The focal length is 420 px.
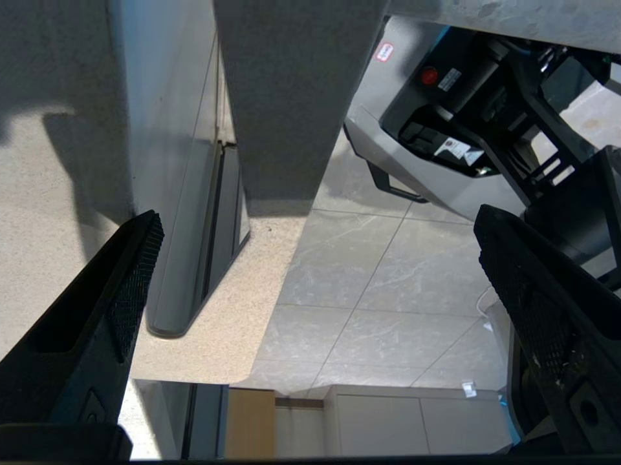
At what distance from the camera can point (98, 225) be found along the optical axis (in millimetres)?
118

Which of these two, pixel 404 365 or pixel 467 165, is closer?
pixel 467 165

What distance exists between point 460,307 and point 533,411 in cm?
149.8

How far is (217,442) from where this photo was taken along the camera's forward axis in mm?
670

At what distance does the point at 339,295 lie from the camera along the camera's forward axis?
1765 millimetres

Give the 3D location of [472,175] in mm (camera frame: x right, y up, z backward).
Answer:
(348, 123, -927)

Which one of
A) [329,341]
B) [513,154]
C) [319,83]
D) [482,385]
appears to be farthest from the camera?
[482,385]

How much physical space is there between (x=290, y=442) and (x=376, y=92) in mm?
2361

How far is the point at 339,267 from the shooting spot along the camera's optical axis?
160.5cm

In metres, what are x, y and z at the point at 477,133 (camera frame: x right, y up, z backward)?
(0.329, 0.198, -0.851)

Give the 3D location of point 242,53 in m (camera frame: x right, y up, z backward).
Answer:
(-0.014, 0.036, -0.082)

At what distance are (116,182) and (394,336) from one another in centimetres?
206.6

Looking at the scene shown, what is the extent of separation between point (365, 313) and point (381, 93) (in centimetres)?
128.4

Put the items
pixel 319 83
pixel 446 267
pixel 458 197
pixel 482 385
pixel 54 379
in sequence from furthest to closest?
pixel 482 385, pixel 446 267, pixel 458 197, pixel 319 83, pixel 54 379

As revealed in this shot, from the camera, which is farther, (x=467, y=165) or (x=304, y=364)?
(x=304, y=364)

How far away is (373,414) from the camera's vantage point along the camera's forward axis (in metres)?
2.47

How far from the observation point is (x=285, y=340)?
2095 millimetres

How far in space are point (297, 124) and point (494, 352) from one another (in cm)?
237.9

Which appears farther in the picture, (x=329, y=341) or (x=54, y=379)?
(x=329, y=341)

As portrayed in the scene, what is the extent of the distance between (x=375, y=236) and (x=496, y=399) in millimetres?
1738

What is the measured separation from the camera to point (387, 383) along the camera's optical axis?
254.2 centimetres

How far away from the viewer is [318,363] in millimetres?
2323

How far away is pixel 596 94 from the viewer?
1076mm
